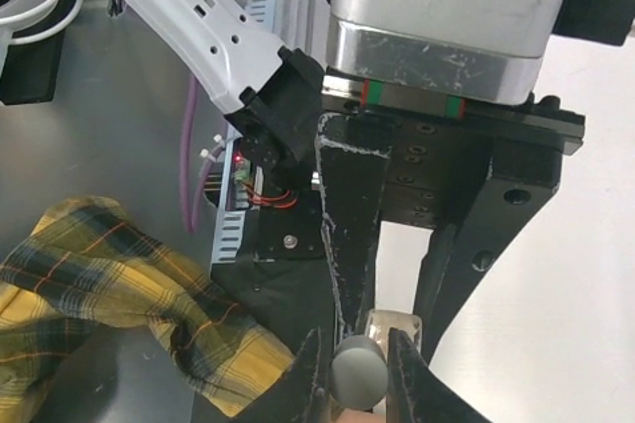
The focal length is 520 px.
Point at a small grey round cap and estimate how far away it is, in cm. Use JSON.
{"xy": [357, 369], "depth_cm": 13.1}
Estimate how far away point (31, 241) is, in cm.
43.2
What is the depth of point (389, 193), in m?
0.20
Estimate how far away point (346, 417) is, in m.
0.43
